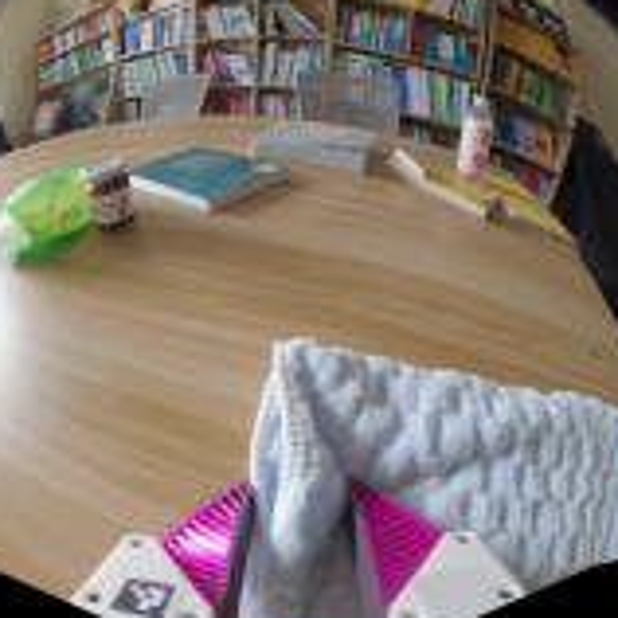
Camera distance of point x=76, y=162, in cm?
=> Estimated at 69.3 cm.
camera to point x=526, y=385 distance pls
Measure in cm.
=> The depth is 26.6 cm.
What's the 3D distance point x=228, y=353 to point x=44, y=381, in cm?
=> 16.5 cm
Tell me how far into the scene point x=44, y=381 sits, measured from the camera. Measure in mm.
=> I'd estimate 218 mm.
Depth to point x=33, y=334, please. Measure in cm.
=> Approximately 25.5 cm.
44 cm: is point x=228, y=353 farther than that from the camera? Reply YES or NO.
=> NO
